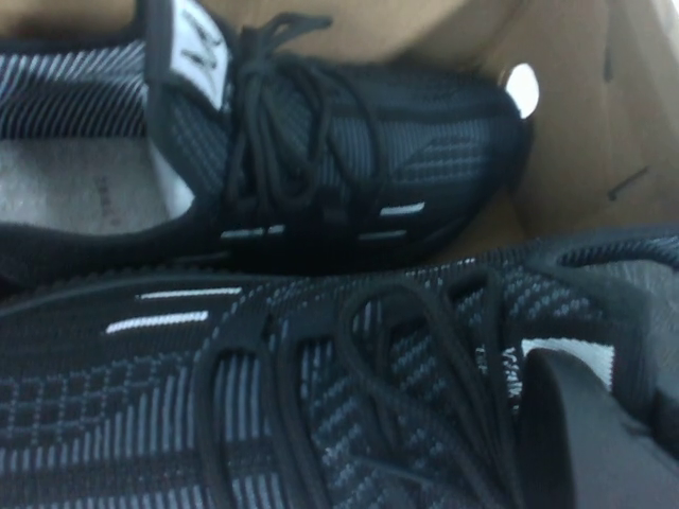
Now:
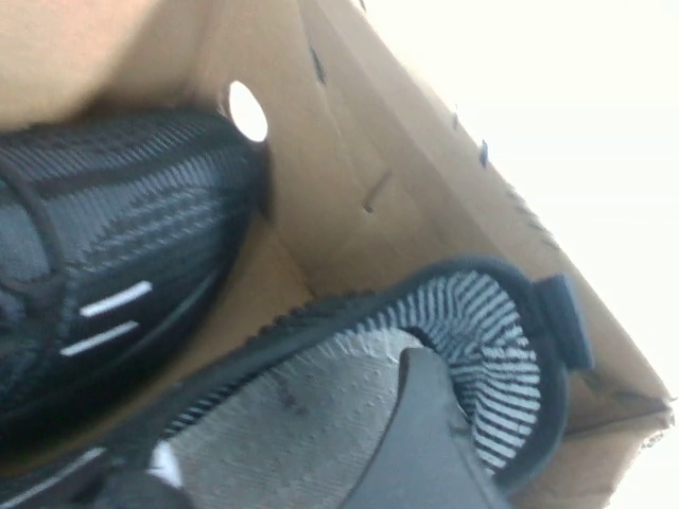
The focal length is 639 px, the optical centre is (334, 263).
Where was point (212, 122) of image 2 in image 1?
[496, 94]
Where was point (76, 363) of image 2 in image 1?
[362, 248]
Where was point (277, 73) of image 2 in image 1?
[566, 66]
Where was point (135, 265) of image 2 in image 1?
[420, 188]
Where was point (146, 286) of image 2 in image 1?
[421, 208]
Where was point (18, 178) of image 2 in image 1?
[366, 102]
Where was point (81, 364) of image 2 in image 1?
[364, 249]
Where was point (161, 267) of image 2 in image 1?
[434, 197]
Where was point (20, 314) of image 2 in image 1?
[347, 199]
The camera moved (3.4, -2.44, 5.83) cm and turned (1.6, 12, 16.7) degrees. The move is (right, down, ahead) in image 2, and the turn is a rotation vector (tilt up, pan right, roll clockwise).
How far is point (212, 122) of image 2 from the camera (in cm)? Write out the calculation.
In image 1: (496, 94)
Lens distortion: small
Corrected for the turn = (496, 94) rotated by (-1.6, -12, -16.7) degrees = (309, 97)
Parallax in x = 309 − 212 = 97 px
Pixels from centre = 309 − 334 = -25 px
Depth = (focal length × move right − pixels from centre × move ahead) ÷ parallax = (639 × 3.4 − (-25) × 5.83) ÷ 97 = (2172.6 − (-145.75)) ÷ 97 = 2318.35 ÷ 97 = 23.9 cm
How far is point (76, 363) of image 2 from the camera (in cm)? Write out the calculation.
In image 1: (362, 248)
Lens distortion: small
Corrected for the turn = (362, 248) rotated by (-1.6, -12, -16.7) degrees = (226, 278)
Parallax in x = 226 − 76 = 150 px
Pixels from centre = 226 − 334 = -108 px
Depth = (focal length × move right − pixels from centre × move ahead) ÷ parallax = (639 × 3.4 − (-108) × 5.83) ÷ 150 = (2172.6 − (-629.64)) ÷ 150 = 2802.24 ÷ 150 = 18.7 cm
